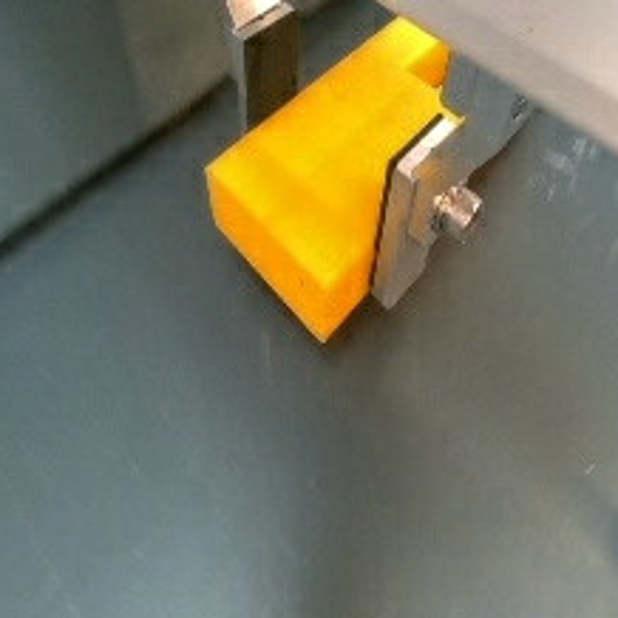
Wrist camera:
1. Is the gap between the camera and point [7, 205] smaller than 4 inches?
no
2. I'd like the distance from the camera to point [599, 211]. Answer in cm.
17.7 centimeters
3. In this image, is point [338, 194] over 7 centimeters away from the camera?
yes
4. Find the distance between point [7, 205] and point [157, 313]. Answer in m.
0.064 meters
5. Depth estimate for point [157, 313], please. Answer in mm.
152 millimeters
